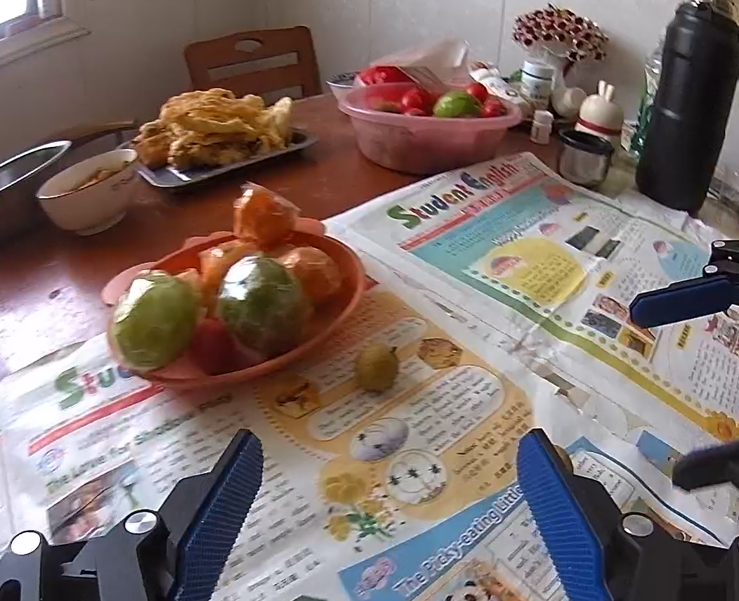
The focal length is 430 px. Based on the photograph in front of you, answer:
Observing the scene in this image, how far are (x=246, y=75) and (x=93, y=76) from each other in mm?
457

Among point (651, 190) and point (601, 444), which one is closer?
point (601, 444)

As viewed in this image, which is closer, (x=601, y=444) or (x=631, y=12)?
(x=601, y=444)

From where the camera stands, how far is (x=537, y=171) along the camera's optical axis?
0.452 metres

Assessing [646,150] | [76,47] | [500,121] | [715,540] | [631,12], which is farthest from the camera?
[76,47]

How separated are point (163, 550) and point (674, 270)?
40.4 centimetres

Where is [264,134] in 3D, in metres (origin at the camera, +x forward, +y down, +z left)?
(0.481, -0.199, 0.126)

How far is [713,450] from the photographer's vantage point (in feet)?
0.308

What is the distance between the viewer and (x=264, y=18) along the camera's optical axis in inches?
48.99

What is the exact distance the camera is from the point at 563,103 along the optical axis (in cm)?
59.5

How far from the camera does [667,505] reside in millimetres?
155

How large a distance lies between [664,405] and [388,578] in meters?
0.184

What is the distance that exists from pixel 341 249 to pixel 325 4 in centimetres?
118.4

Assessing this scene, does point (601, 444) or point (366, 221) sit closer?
point (601, 444)

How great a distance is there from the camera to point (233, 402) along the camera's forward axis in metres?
0.209

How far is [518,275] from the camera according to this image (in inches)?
11.83

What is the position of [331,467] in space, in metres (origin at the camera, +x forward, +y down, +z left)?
(0.182, 0.074, 0.017)

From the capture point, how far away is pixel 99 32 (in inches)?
33.89

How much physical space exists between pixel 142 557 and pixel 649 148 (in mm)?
577

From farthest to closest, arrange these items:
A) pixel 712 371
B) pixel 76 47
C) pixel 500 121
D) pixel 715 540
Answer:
pixel 76 47, pixel 500 121, pixel 712 371, pixel 715 540

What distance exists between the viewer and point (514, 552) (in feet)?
0.483

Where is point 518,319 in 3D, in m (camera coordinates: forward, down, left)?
(0.262, 0.011, -0.094)

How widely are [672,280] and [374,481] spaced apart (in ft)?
0.985
